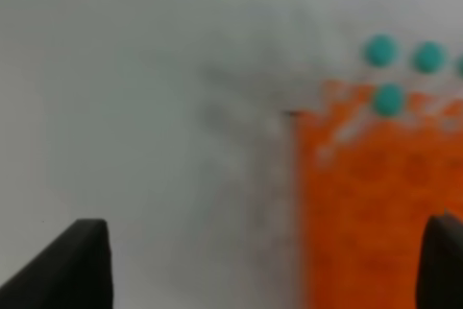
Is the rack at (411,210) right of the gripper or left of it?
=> right
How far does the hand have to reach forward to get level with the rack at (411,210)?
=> 29.9 centimetres
